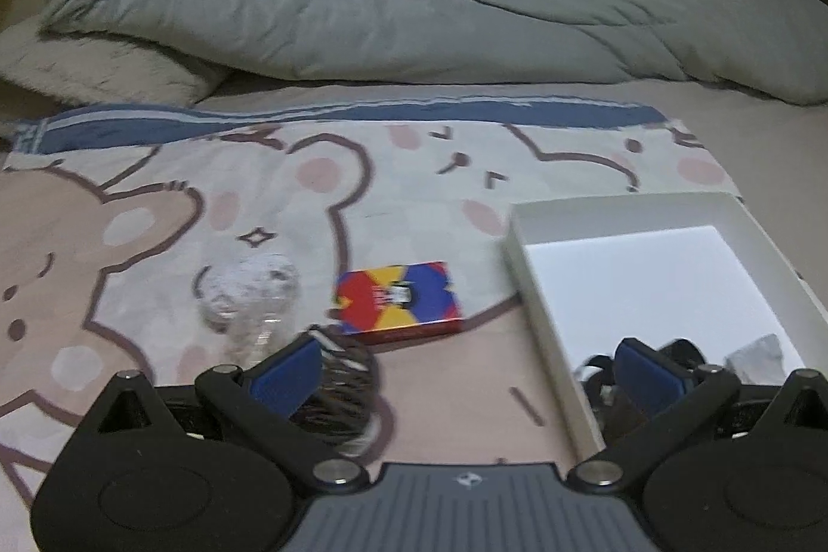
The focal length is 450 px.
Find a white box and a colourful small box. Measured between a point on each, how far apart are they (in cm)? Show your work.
White box: at (652, 267), depth ~ 41.4 cm
Colourful small box: at (391, 302), depth ~ 33.8 cm
Gap across the image ~ 24.2 cm
Depth gap = 41.4 - 33.8 = 7.6 cm
Total distance = sqrt(gap across the image**2 + depth gap**2) = sqrt(24.2**2 + 7.6**2) = 25.4 cm
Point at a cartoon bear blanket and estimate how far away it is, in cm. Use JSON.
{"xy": [116, 207], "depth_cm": 37.1}
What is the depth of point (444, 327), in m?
0.336
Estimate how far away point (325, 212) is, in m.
0.412
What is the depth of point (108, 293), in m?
0.308
